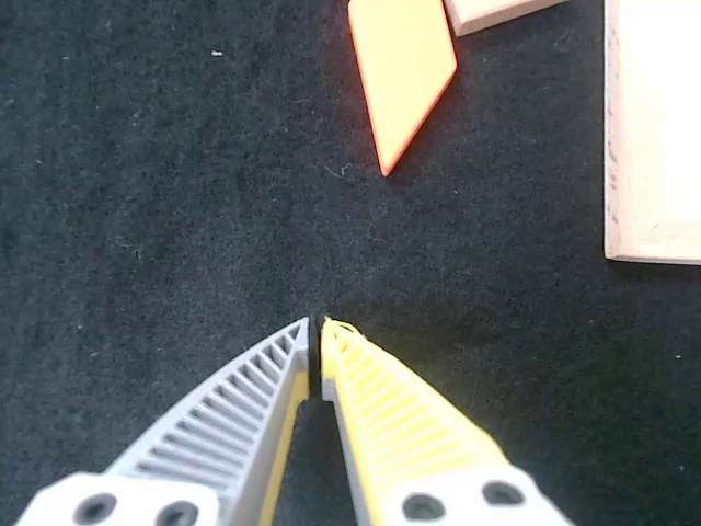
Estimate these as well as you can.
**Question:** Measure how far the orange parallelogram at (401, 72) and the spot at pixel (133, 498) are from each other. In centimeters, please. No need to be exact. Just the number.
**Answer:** 11

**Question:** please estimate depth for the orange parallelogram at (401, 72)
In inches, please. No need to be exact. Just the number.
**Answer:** 5

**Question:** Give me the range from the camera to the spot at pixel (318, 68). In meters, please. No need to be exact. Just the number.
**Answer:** 0.14

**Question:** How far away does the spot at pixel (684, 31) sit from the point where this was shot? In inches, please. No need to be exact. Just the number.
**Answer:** 5

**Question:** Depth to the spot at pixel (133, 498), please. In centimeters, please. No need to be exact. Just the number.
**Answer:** 7

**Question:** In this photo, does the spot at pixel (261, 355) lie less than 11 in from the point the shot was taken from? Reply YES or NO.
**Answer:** YES

